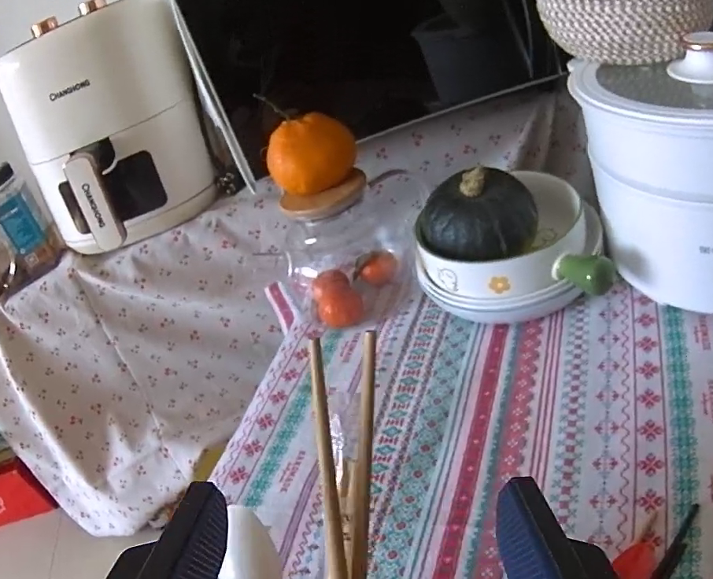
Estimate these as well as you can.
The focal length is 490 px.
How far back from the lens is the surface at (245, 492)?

Around 17.3 inches

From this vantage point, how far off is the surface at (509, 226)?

Around 18.6 inches

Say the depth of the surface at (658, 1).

Around 14.6 inches

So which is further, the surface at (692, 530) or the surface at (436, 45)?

The surface at (436, 45)

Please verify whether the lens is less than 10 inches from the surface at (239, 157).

No

